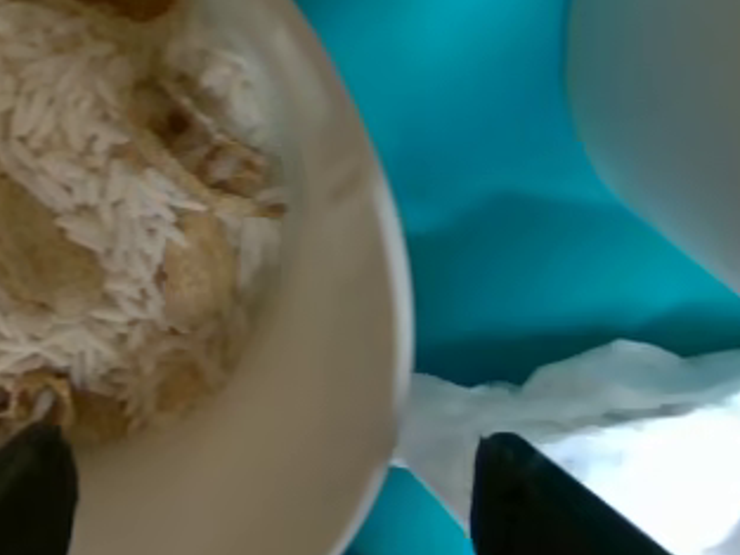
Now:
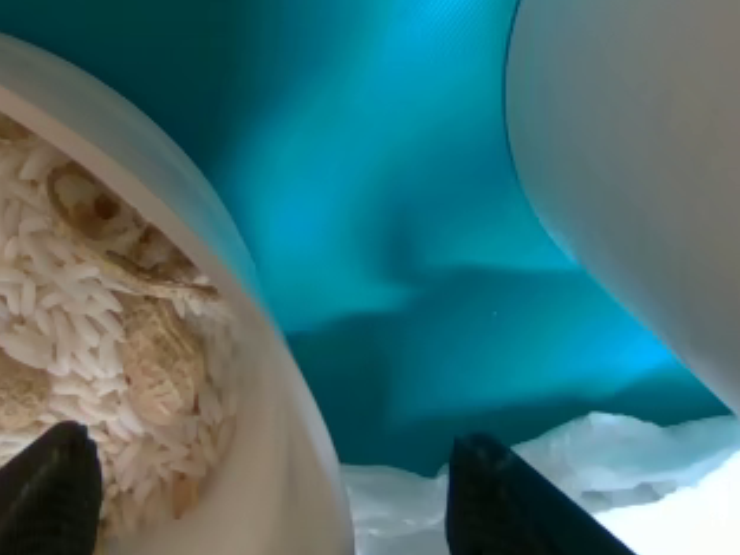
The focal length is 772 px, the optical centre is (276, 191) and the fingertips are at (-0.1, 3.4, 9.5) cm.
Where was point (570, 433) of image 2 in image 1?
[597, 357]
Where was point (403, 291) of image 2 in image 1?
[449, 214]
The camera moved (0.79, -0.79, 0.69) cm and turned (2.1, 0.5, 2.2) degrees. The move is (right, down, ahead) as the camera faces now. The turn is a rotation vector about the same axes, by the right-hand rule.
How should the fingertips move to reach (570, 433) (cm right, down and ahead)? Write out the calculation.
Match in image 1: (597, 357)
Lens distortion: small
Corrected for the turn = (597, 357) rotated by (-2.1, -0.5, -2.2) degrees = (598, 374)
Parallax in y = 374 - 433 = -59 px
Pixels from centre = 374 - 191 = 183 px
Depth = (focal length * move down - pixels from centre * move ahead) / parallax = (772 * (-0.79) - 183 * 0.69) / (-59) = (-609.88 - 126.27) / (-59) = -736.15 / (-59) = 12.5 cm
Right of the camera = (x - centre x) * depth / focal length = (570 - 276) * 12.5 / 772 = 4.8 cm
Down from the camera = (y - centre y) * depth / focal length = (433 - 191) * 12.5 / 772 = 3.9 cm
From the fingertips = (right, down, depth) - fingertips = (4.8, 3.9, 12.5) - (-0.1, 3.4, 9.5) = (4.9, 0.5, 3.0) cm
If I closed now, would that point be between the fingertips? no
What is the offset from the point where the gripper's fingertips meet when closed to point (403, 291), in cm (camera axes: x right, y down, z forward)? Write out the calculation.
Match in image 1: (449, 214)
Lens distortion: small
Corrected for the turn = (449, 214) rotated by (-2.1, -0.5, -2.2) degrees = (444, 236)
Parallax in y = 236 - 291 = -55 px
Pixels from centre = 236 - 191 = 45 px
Depth = (focal length * move down - pixels from centre * move ahead) / parallax = (772 * (-0.79) - 45 * 0.69) / (-55) = (-609.88 - 31.05) / (-55) = -640.93 / (-55) = 11.7 cm
Right of the camera = (x - centre x) * depth / focal length = (403 - 276) * 11.7 / 772 = 1.9 cm
Down from the camera = (y - centre y) * depth / focal length = (291 - 191) * 11.7 / 772 = 1.5 cm
From the fingertips = (right, down, depth) - fingertips = (1.9, 1.5, 11.7) - (-0.1, 3.4, 9.5) = (2.0, -1.9, 2.2) cm
If I closed now, would that point be between the fingertips? no
